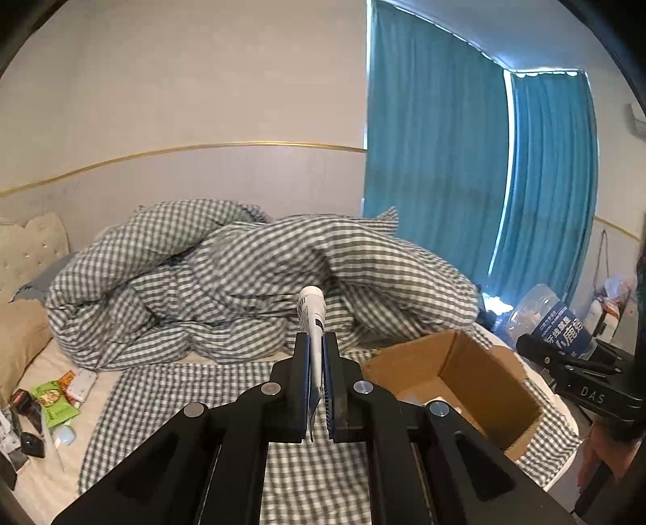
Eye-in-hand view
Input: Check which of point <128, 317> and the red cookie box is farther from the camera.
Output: No red cookie box visible.
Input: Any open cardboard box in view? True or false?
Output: True.
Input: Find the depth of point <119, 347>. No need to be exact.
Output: 47 cm.
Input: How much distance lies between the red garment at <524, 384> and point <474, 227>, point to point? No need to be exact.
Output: Not visible.
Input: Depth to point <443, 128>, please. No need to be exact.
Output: 139 cm.
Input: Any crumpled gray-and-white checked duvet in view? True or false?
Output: True.
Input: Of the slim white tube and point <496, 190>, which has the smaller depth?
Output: The slim white tube.
